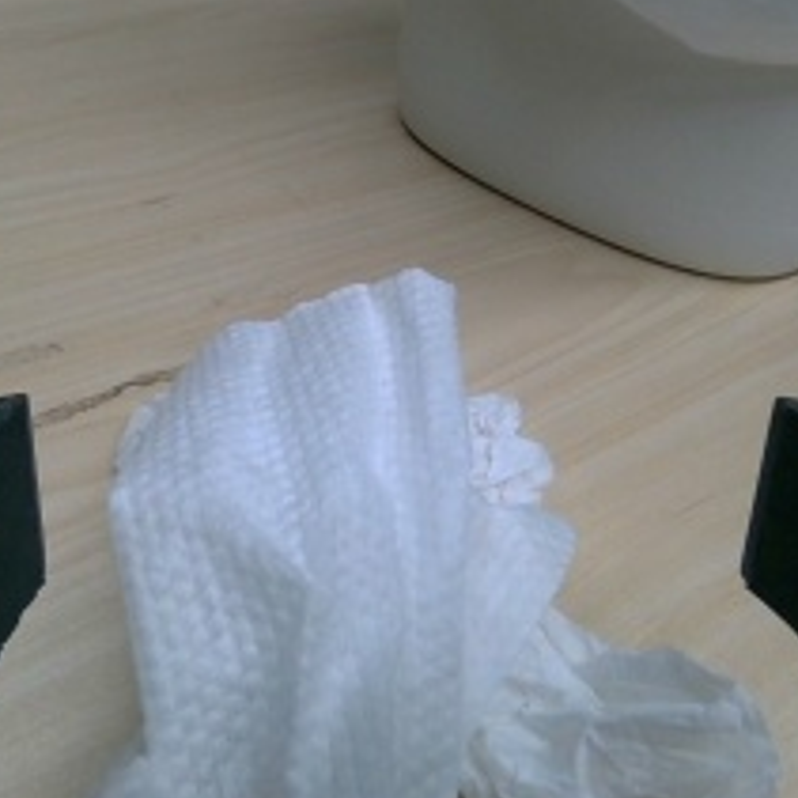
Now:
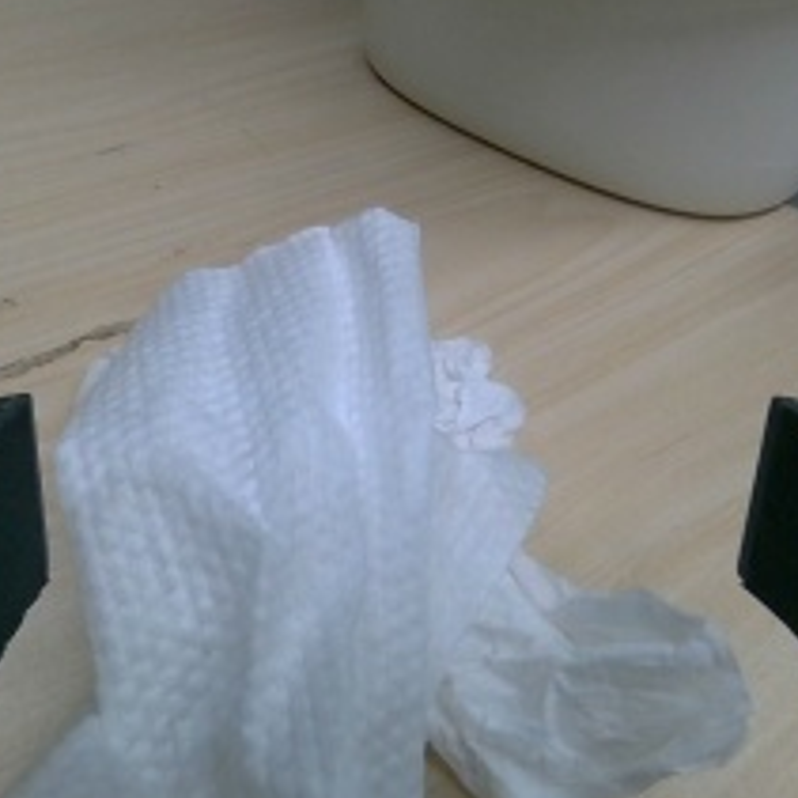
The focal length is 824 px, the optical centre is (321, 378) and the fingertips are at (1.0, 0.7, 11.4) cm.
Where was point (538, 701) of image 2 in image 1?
[570, 756]
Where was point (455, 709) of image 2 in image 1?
[487, 761]
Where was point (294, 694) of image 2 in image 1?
[336, 741]
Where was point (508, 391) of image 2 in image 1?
[537, 447]
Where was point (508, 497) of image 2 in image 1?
[539, 552]
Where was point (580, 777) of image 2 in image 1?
out of view
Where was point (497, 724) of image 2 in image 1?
[528, 777]
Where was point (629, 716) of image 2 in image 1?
[659, 774]
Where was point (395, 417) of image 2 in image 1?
[432, 473]
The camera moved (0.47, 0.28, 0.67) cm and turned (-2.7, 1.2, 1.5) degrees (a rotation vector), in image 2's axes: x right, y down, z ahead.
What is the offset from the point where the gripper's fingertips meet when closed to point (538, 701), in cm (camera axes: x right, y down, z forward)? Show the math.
Match in image 1: (570, 756)
Lens distortion: small
Corrected for the turn = (570, 756) rotated by (2.7, -1.2, -1.5) degrees = (556, 702)
Disparity in x = 556 - 538 = 18 px
Pixels from centre = 556 - 321 = 235 px
Depth = (focal length * move right - pixels from centre * move ahead) / disparity = (824 * 0.47 - 235 * 0.67) / 18 = (387.28 - 157.45) / 18 = 229.83 / 18 = 12.8 cm
Right of the camera = (x - centre x) * depth / focal length = (538 - 321) * 12.8 / 824 = 3.4 cm
Down from the camera = (y - centre y) * depth / focal length = (701 - 378) * 12.8 / 824 = 5.0 cm
From the fingertips = (right, down, depth) - fingertips = (3.4, 5.0, 12.8) - (1.0, 0.7, 11.4) = (2.4, 4.3, 1.4) cm
Between the fingers? no
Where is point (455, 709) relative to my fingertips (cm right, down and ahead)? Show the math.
Match in image 1: (487, 761)
Lens distortion: small
Corrected for the turn = (487, 761) rotated by (2.7, -1.2, -1.5) degrees = (475, 709)
Disparity in x = 475 - 455 = 20 px
Pixels from centre = 475 - 321 = 154 px
Depth = (focal length * move right - pixels from centre * move ahead) / disparity = (824 * 0.47 - 154 * 0.67) / 20 = (387.28 - 103.18) / 20 = 284.1 / 20 = 14.2 cm
Right of the camera = (x - centre x) * depth / focal length = (455 - 321) * 14.2 / 824 = 2.3 cm
Down from the camera = (y - centre y) * depth / focal length = (709 - 378) * 14.2 / 824 = 5.7 cm
From the fingertips = (right, down, depth) - fingertips = (2.3, 5.7, 14.2) - (1.0, 0.7, 11.4) = (1.3, 5.0, 2.8) cm
Between the fingers? no
